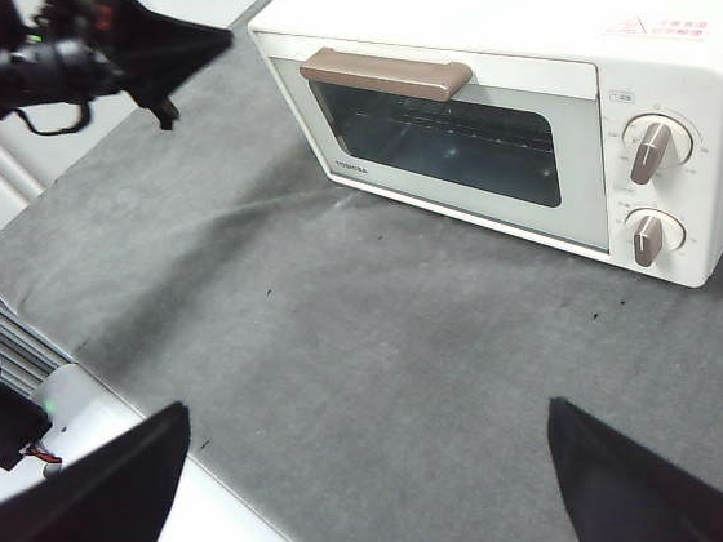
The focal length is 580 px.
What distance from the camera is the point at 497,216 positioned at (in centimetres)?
48.4

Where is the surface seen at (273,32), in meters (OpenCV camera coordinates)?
(-0.070, -0.190, 0.469)

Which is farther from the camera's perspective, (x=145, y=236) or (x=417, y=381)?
(x=145, y=236)

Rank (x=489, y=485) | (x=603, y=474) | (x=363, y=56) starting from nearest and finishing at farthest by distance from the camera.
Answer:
(x=603, y=474), (x=489, y=485), (x=363, y=56)

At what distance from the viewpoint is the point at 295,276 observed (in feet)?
1.886

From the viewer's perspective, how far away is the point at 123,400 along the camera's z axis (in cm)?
55.5

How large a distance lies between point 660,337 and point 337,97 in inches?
12.84

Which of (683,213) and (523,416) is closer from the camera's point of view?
(683,213)

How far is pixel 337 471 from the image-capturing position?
0.433 meters

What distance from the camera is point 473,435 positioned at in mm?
413

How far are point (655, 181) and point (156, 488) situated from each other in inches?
12.99

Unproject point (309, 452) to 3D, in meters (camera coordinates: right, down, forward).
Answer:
(-0.041, 0.141, 0.451)

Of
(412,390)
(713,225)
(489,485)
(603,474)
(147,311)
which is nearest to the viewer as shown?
(603,474)

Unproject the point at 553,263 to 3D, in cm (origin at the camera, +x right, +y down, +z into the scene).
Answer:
(15.8, -0.6, 47.8)

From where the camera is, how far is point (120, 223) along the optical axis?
2.431 feet

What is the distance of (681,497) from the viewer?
3.15 inches

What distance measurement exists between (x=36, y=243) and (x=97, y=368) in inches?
11.19

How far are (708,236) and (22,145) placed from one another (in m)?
1.530

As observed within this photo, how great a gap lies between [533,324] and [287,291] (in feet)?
0.780

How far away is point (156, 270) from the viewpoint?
658 mm

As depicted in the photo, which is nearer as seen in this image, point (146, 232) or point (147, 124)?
point (146, 232)

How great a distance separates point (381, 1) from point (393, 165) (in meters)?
0.148

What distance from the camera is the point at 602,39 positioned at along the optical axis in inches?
12.26
